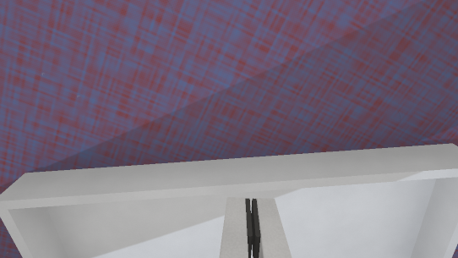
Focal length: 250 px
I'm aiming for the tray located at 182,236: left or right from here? left
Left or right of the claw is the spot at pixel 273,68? Right.
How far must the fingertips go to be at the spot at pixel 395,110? I estimate 12.4 centimeters.
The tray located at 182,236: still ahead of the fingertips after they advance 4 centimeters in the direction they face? Yes
